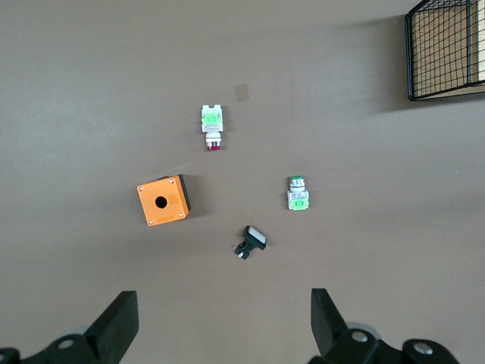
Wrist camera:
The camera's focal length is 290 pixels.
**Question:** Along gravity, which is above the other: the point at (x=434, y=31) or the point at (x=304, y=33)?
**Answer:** point at (x=434, y=31)

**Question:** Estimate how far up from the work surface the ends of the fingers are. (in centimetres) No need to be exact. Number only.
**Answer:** 42

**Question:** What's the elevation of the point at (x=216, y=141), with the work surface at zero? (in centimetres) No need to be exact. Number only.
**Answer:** 2

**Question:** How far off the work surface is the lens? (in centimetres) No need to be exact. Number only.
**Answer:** 58

